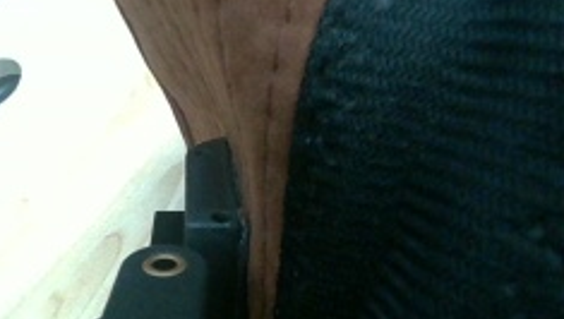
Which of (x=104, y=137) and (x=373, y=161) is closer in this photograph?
(x=373, y=161)

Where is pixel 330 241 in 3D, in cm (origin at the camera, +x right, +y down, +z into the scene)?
(0.6, 1.1, 7.0)

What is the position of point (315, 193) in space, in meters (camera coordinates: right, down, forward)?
(0.004, 0.004, 0.070)

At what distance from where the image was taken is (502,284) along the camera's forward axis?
0.176 feet

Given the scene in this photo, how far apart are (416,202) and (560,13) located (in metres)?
0.023

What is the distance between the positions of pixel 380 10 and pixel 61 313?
0.233 m

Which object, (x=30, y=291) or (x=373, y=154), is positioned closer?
(x=373, y=154)

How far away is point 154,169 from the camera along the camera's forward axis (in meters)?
0.282

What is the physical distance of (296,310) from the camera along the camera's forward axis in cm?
7.5

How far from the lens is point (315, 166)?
0.228 feet

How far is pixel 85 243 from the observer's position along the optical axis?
0.261 metres

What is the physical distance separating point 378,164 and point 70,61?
322mm

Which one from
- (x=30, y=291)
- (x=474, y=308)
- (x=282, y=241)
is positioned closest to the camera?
(x=474, y=308)

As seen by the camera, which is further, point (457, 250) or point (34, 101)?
point (34, 101)

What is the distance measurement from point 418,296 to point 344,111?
0.075 ft

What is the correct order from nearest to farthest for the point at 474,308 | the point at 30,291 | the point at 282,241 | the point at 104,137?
the point at 474,308 → the point at 282,241 → the point at 30,291 → the point at 104,137

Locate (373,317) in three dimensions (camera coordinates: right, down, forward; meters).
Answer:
(0.011, 0.019, 0.065)

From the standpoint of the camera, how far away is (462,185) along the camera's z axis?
0.057 metres

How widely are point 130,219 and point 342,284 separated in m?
0.216

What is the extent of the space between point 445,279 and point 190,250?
3.9 cm

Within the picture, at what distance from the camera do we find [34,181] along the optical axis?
28.6 centimetres

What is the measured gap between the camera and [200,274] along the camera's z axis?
7.5 cm

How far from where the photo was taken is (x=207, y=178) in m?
0.102
